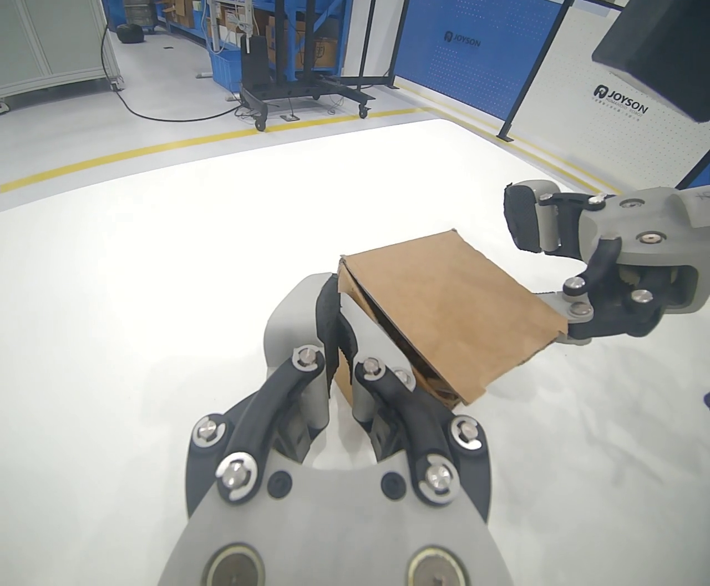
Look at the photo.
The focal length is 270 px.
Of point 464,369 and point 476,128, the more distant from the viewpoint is point 476,128.
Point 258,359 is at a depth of 17 cm.
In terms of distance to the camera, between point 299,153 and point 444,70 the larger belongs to point 444,70.
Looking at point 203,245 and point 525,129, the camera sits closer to point 203,245.
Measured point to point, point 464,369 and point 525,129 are 328 cm apart.
